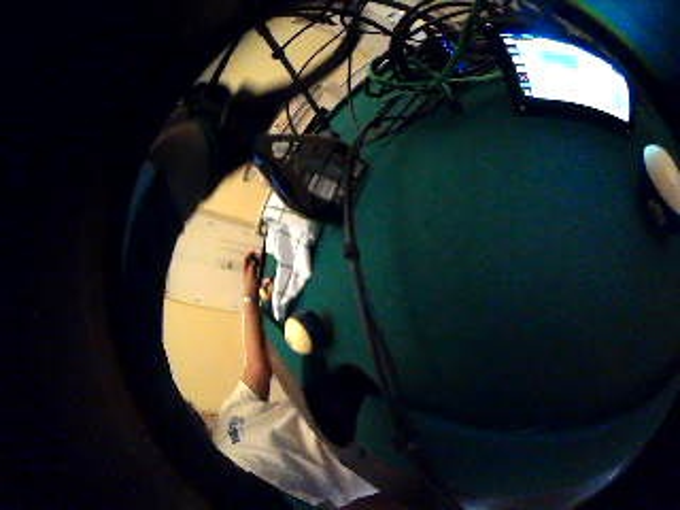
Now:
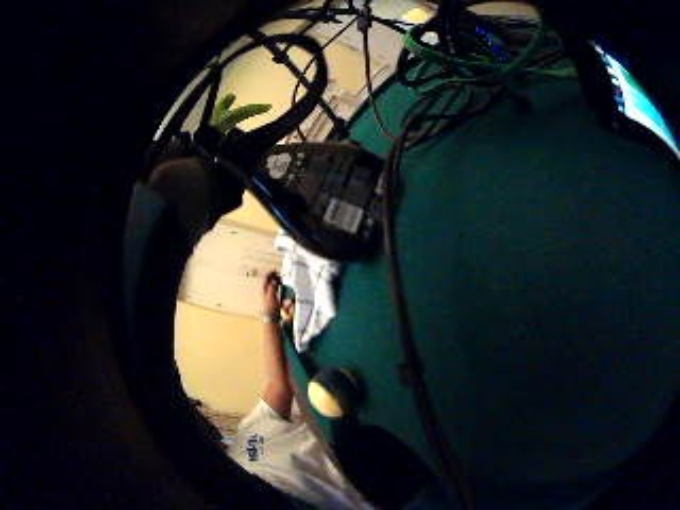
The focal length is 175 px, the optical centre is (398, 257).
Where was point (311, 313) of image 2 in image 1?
[290, 276]
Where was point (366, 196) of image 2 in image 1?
[340, 174]
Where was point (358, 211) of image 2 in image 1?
[333, 184]
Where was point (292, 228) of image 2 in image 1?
[284, 194]
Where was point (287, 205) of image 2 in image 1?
[283, 175]
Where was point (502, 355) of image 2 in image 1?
[421, 266]
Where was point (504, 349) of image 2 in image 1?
[422, 261]
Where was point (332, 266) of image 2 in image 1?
[310, 232]
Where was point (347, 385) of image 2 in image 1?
[318, 326]
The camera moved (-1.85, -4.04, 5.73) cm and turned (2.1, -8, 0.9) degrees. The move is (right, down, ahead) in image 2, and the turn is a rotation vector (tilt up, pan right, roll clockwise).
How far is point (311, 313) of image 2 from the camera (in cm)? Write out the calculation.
Same point in image 1: (290, 276)
Lens distortion: too large to triangulate
Depth ~ 25.2 cm
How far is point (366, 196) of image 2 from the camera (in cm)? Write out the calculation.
Same point in image 1: (340, 174)
Lens distortion: too large to triangulate
Depth ~ 15.3 cm
